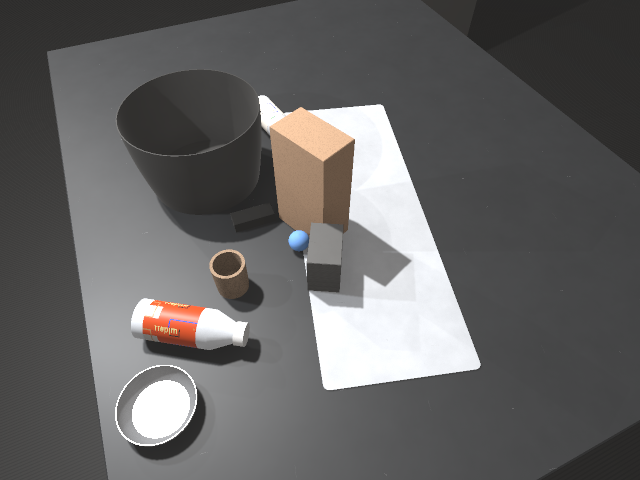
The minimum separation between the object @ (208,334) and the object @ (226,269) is 0.03 m.
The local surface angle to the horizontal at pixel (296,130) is 0 degrees.
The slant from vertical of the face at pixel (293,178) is 0 degrees.
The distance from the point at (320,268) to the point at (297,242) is 0.08 m.
